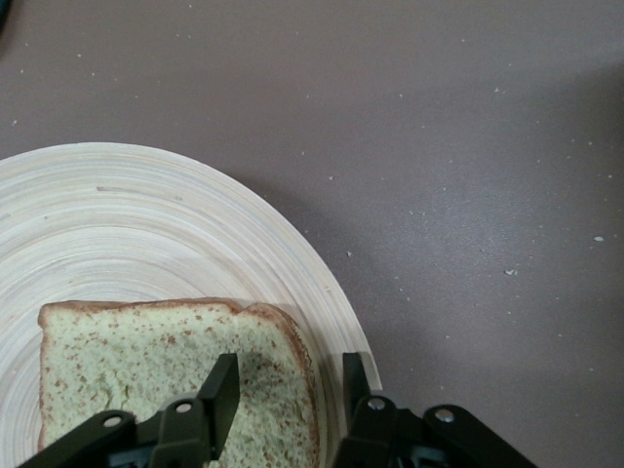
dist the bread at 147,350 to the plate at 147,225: 6cm.
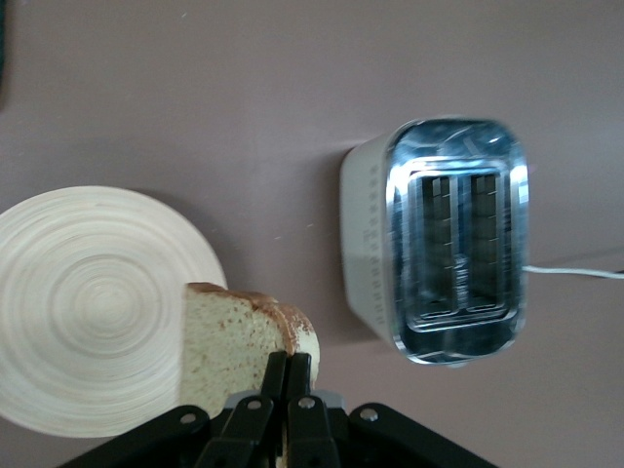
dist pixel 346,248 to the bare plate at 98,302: 32cm.
